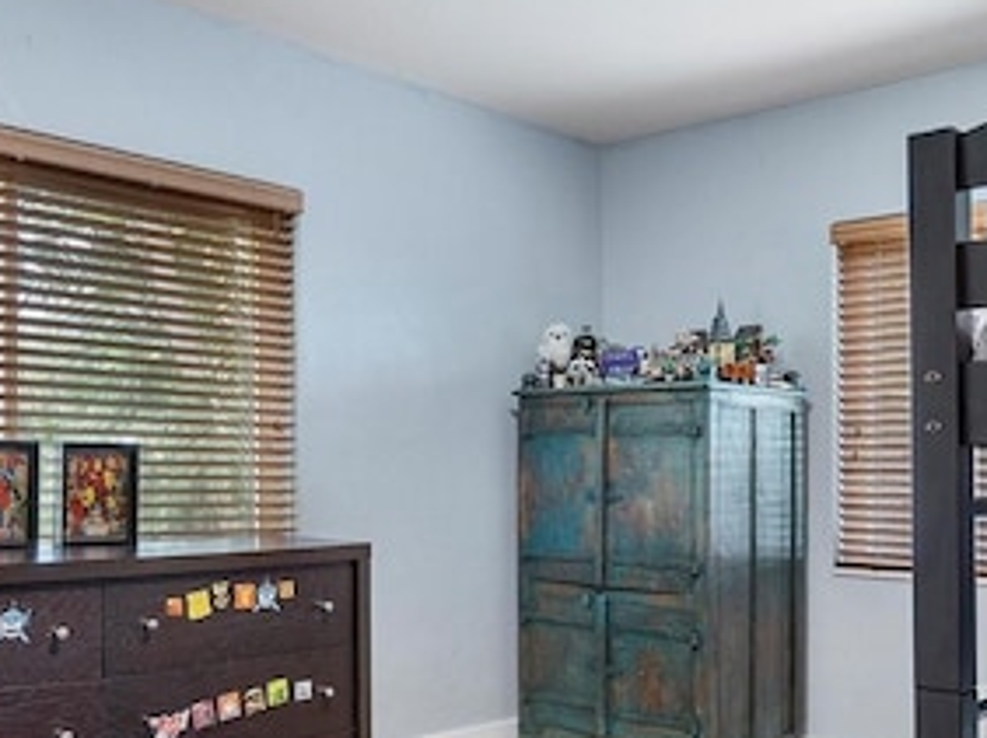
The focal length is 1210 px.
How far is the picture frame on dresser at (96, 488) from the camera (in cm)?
320.3
